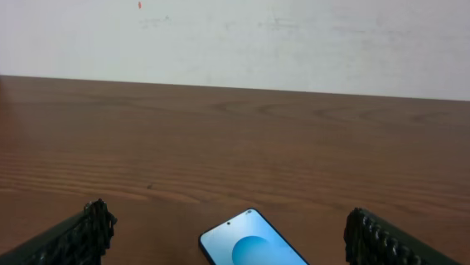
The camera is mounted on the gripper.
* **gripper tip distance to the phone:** 18 centimeters
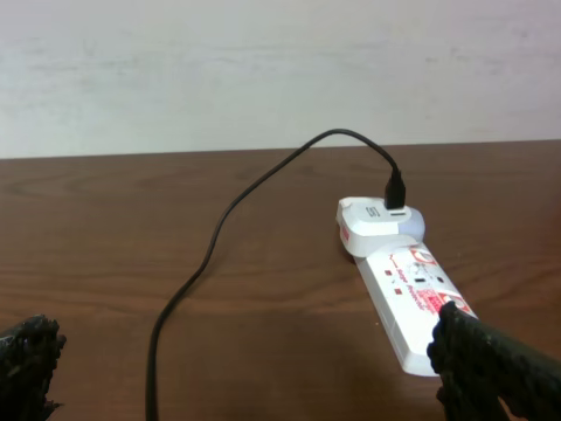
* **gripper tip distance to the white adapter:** 25 centimeters
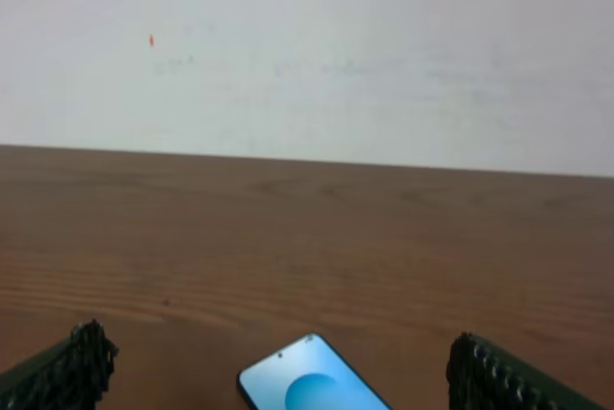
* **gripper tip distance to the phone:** 18 centimeters
